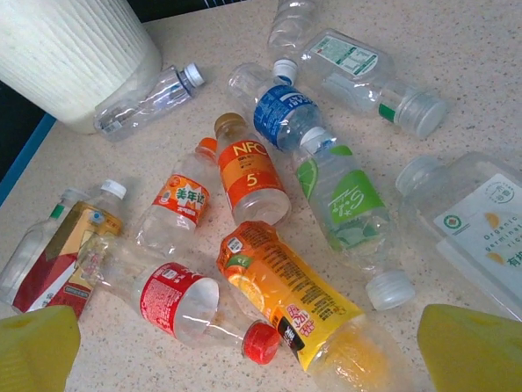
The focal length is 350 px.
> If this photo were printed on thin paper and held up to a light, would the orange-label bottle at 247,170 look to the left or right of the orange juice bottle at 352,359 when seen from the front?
left
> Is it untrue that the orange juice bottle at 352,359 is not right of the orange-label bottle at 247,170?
yes
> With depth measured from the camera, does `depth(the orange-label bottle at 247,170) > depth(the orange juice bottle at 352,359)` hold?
yes
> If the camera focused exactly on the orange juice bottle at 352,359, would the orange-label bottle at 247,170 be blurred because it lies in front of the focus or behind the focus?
behind the focus
